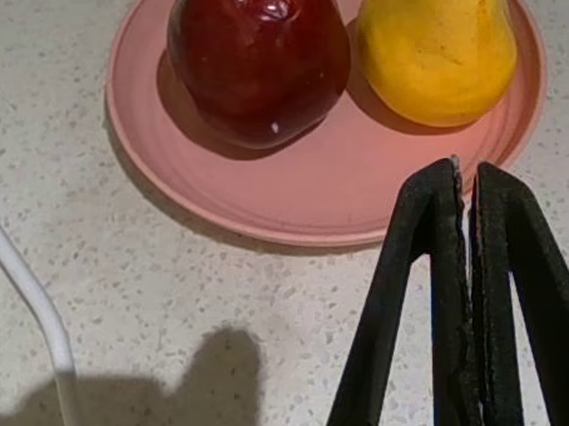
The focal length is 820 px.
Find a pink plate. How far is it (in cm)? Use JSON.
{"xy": [305, 194], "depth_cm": 35.9}
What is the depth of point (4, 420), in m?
0.310
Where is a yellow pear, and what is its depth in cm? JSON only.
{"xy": [439, 50], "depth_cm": 33.8}
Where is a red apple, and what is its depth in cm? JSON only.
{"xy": [260, 53], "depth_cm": 31.7}
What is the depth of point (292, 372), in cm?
32.1
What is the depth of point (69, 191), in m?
0.364
